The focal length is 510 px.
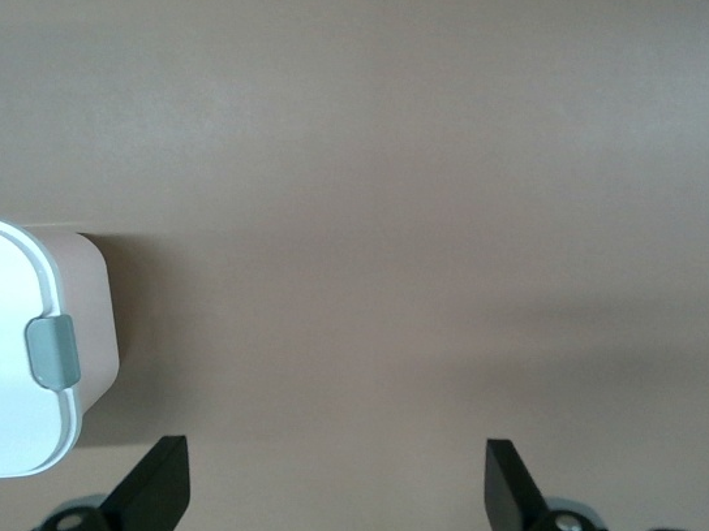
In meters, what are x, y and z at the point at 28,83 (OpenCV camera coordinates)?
(-0.354, -0.197, 0.560)

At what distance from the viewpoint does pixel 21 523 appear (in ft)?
2.128

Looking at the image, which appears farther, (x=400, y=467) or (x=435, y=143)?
(x=400, y=467)

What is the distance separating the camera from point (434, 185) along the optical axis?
563 millimetres

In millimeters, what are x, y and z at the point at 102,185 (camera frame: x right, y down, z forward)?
(-282, -90, 575)

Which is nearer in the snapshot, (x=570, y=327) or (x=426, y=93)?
(x=426, y=93)

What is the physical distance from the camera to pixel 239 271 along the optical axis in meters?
0.586

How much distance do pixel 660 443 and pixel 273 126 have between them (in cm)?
60.2

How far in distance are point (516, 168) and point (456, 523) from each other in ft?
1.468

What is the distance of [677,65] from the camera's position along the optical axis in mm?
534

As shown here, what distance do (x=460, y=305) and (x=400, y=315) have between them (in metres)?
0.071

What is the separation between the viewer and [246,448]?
0.623 m

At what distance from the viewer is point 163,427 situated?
2.039 feet

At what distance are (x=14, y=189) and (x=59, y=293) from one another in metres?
0.207

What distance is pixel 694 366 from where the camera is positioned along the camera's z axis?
1.930 ft

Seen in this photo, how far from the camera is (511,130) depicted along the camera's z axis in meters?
0.551

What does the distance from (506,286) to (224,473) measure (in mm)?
413

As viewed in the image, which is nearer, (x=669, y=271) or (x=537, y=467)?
(x=669, y=271)

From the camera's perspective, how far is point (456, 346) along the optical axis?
0.593 metres

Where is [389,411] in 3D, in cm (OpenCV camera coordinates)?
(4.2, 17.8, 60.9)

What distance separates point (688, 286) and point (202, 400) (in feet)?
1.949
